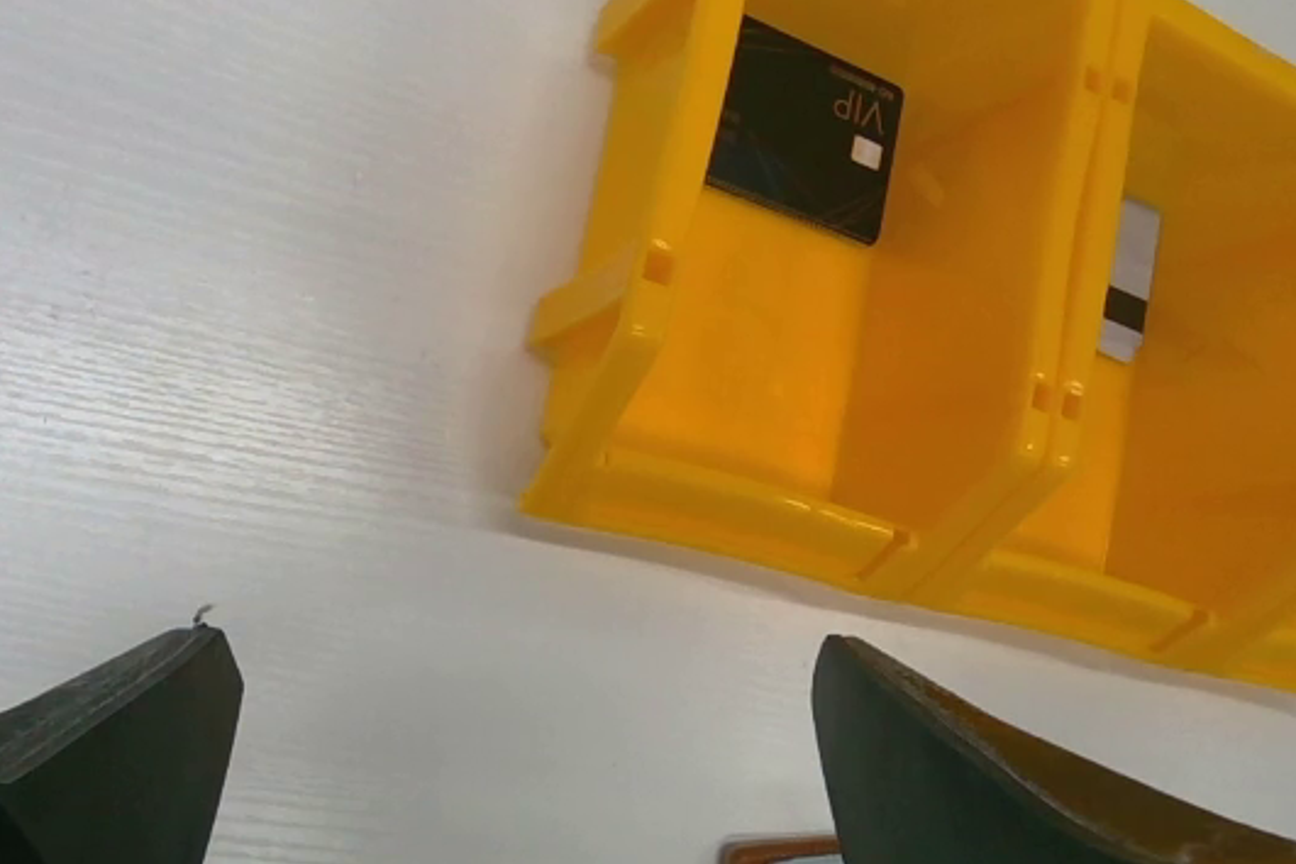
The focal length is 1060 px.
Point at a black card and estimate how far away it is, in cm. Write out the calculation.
Position in the image: (809, 118)
Edges: (779, 211), (836, 60)
Span in the image = sqrt((836 - 779)^2 + (211 - 60)^2) = 161 px
True span: about 5.2 cm
Depth = focal length * true span / span in the image = 1060 * 5.2 / 161 = 34.2 cm
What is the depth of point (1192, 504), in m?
0.36
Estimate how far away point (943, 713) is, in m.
0.11
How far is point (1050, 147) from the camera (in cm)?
28.2
